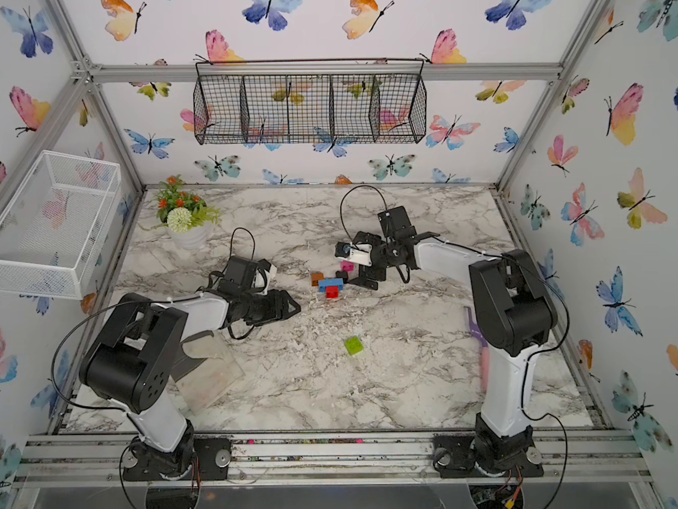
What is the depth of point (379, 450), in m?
0.770
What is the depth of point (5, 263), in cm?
59.8
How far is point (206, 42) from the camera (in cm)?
92.0
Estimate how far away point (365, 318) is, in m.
0.950
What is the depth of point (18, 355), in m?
0.751
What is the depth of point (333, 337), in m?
0.920
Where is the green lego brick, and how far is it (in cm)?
(354, 345), 89.2 cm
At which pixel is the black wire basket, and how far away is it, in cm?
(255, 100), 99.9 cm
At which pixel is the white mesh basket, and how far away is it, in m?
(56, 219), 0.888 m
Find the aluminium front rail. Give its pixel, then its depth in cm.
(595, 456), 76.6 cm
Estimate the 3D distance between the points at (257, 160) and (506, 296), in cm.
84.2
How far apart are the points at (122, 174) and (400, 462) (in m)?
1.063
